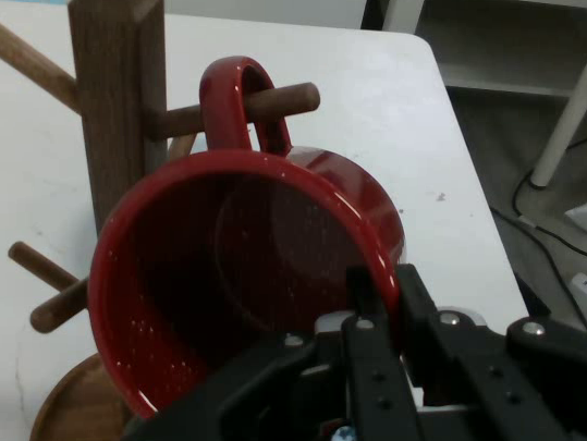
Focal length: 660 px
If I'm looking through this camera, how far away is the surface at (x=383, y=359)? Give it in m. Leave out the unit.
0.128
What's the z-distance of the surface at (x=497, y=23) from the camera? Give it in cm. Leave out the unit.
163.2
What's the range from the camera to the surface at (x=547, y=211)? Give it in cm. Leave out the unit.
152.5
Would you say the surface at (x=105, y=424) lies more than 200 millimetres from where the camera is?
yes
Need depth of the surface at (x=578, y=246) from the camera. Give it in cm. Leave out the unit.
145.9
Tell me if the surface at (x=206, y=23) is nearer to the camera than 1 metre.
yes
